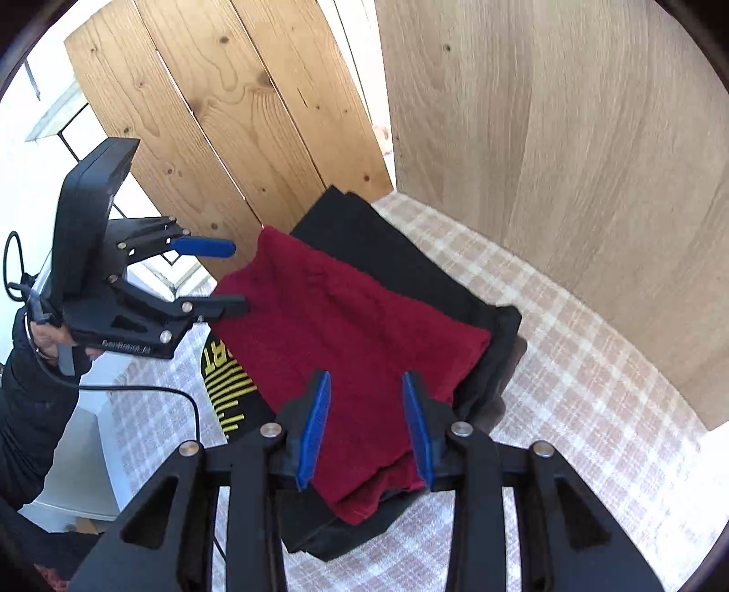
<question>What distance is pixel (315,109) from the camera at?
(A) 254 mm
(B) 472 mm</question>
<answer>A</answer>
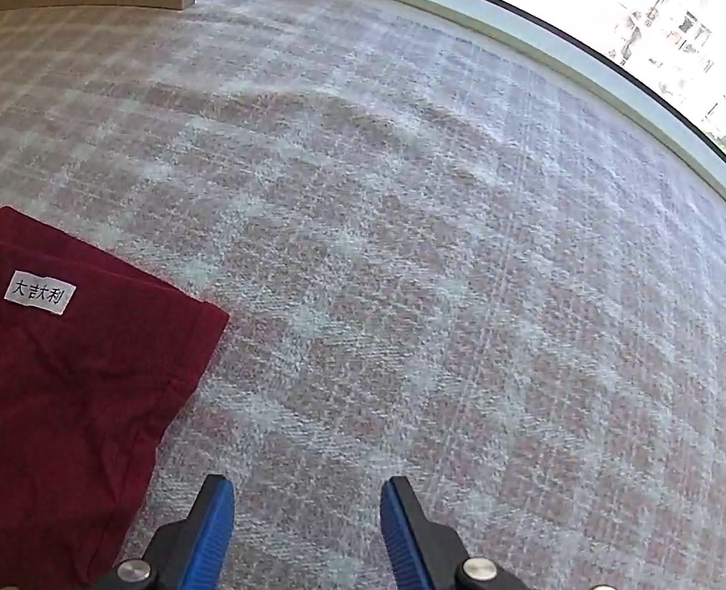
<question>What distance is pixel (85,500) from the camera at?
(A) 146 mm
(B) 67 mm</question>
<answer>A</answer>
